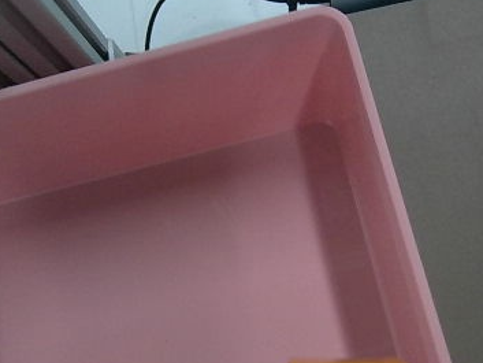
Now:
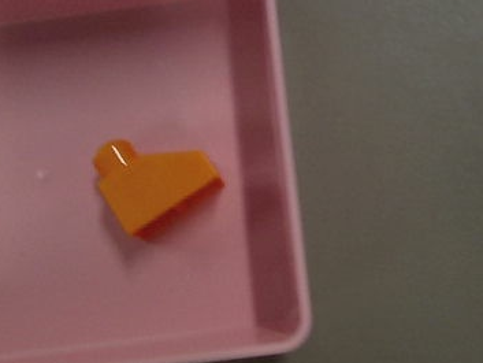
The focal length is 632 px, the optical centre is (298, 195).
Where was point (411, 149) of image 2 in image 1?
out of view
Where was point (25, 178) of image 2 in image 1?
out of view
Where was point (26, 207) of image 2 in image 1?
out of view
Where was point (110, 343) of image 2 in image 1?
out of view
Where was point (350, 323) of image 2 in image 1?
out of view
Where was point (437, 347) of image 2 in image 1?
out of view
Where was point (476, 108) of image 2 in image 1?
out of view
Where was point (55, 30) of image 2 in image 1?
[96, 194]
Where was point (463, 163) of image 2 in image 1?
out of view
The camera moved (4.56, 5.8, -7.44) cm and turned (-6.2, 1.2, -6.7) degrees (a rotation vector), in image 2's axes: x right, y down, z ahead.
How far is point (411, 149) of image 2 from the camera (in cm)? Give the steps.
Match in image 1: out of view, so can't triangulate
Depth ≈ 40.3 cm
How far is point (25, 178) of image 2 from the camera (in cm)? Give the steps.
Match in image 1: out of view, so can't triangulate
Depth ≈ 40.9 cm
